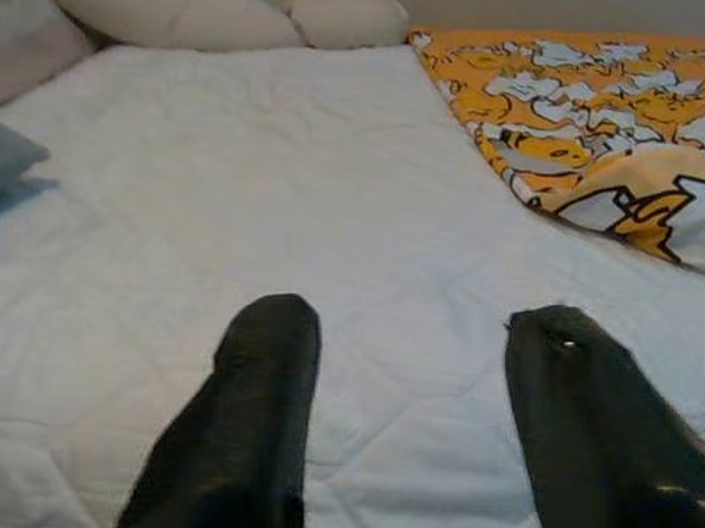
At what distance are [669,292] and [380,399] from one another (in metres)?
0.290

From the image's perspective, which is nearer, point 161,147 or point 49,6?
point 161,147

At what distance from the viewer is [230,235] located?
23.68 inches

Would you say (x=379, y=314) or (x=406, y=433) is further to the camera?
(x=379, y=314)

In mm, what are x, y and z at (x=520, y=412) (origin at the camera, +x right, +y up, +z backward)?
(27, -24, -93)

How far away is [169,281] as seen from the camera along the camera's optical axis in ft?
1.736

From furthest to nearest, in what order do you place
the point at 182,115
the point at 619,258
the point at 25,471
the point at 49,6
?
the point at 49,6
the point at 182,115
the point at 619,258
the point at 25,471

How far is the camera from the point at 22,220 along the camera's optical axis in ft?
2.005

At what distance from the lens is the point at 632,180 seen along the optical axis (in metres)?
0.571

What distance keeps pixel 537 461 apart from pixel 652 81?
1.193 m

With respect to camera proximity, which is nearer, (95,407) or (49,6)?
(95,407)

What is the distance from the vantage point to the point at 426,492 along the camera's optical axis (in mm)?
388

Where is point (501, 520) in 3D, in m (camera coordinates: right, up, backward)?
(0.100, -0.171, -0.385)

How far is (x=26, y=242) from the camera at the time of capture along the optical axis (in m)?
0.574

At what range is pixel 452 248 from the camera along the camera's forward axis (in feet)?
1.939

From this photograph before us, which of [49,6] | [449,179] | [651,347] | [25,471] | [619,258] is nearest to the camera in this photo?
[25,471]

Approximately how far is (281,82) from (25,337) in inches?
29.15

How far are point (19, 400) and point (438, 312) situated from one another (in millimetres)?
325

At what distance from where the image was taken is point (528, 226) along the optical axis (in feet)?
2.049

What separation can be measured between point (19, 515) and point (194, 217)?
0.331 meters

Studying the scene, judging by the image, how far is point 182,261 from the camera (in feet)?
1.830

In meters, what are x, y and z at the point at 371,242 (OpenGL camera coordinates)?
(0.020, 0.021, -0.598)

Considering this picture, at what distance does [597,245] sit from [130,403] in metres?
0.455
